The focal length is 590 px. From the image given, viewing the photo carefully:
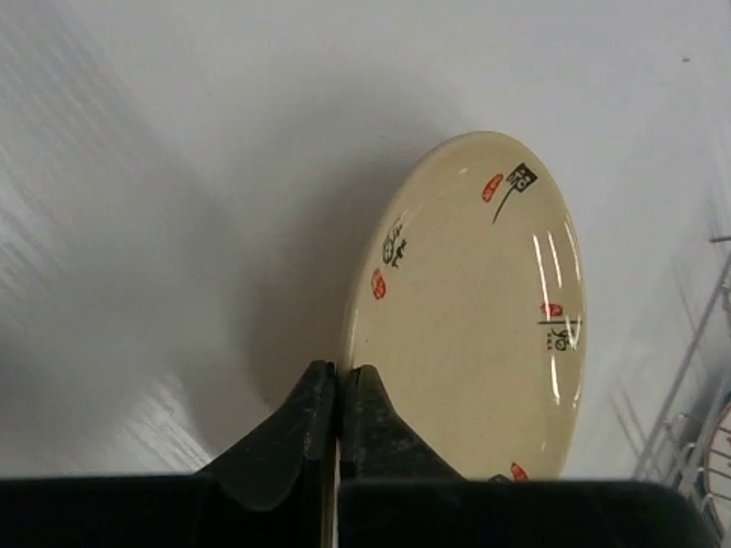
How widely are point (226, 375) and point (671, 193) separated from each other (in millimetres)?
324

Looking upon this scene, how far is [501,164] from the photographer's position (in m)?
0.20

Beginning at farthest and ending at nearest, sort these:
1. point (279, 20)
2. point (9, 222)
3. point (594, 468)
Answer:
point (594, 468)
point (279, 20)
point (9, 222)

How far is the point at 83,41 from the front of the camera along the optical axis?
147 millimetres

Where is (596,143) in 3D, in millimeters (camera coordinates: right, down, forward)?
(121, -68, 312)

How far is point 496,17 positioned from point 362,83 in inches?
3.38

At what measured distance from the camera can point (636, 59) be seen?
0.34 meters

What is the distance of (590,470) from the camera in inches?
12.66

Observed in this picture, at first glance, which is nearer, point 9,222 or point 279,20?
point 9,222

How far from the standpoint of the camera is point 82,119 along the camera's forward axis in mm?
147

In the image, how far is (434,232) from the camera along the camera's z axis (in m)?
0.19

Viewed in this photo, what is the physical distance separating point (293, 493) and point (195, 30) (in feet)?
0.46

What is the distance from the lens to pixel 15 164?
0.14m

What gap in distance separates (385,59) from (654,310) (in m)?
0.25

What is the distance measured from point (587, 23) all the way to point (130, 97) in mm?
242

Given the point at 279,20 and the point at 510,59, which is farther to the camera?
the point at 510,59

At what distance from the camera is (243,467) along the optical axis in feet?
0.27

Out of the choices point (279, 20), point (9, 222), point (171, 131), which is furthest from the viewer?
point (279, 20)

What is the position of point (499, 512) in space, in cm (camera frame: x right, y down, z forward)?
(0.7, 1.3, 3.1)

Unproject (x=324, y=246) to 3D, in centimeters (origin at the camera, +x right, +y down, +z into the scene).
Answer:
(-1.3, -0.9, 19.6)

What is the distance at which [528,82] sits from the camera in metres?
0.27

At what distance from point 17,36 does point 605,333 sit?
0.30 m

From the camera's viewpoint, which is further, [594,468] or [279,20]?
[594,468]
